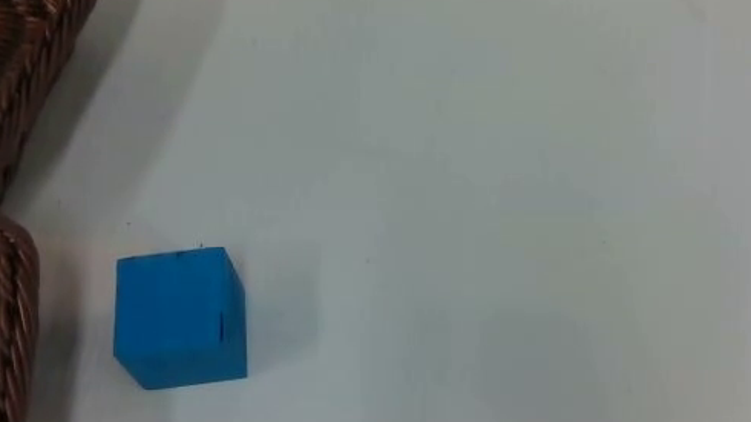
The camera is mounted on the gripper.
How wide is the blue cube located at column 180, row 327, so I know how far to open the claw?
Answer: Around 6 centimetres.
How far is the blue cube located at column 180, row 327 from where the picture was taken?
Answer: Around 43 centimetres.
